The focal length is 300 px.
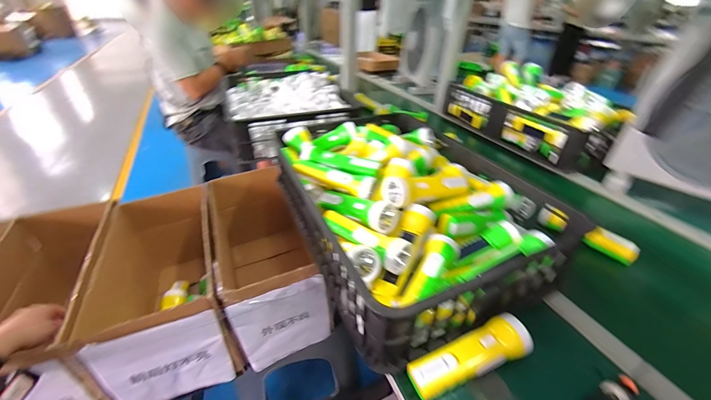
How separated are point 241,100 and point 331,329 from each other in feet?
3.12

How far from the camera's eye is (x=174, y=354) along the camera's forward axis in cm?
53.8

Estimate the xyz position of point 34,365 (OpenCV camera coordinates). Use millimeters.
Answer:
(-463, 239, 438)

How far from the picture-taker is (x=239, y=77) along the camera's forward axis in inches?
52.37

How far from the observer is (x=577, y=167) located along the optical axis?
922mm

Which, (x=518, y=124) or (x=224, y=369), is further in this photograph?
(x=518, y=124)

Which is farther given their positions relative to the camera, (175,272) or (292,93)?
(292,93)

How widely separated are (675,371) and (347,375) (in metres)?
0.94

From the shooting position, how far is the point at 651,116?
77.3 cm

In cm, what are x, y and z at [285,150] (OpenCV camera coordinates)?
(-17.1, -12.2, 74.4)

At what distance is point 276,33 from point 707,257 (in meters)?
2.33

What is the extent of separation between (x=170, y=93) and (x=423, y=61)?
1.29m

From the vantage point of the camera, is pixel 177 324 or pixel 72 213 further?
pixel 72 213

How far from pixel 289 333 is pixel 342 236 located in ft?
0.92

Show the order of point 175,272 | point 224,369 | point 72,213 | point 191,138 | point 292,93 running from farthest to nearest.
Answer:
1. point 191,138
2. point 292,93
3. point 175,272
4. point 72,213
5. point 224,369

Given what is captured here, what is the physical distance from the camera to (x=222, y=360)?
0.60m

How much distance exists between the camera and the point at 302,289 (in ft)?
1.96

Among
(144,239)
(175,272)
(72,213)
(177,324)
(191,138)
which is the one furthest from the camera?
(191,138)

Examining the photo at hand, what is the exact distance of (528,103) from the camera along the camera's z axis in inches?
40.06

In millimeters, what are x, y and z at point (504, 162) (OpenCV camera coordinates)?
(553, -137, 1127)

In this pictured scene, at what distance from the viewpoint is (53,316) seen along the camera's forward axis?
0.51 meters

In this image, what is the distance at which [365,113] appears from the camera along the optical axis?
3.064 feet

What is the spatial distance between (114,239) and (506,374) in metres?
0.92
